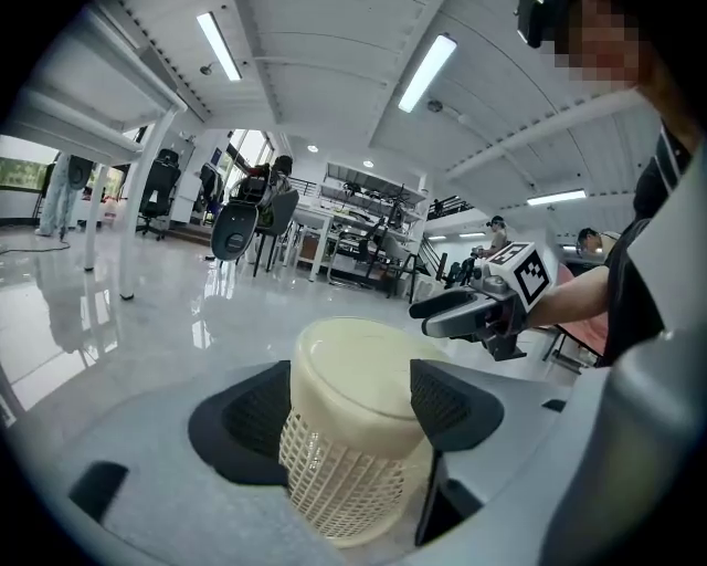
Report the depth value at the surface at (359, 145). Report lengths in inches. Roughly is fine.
116 inches.
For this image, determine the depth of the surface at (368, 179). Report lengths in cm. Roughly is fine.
273 centimetres.
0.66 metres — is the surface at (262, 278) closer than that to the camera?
No.
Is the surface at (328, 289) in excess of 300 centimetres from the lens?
No.
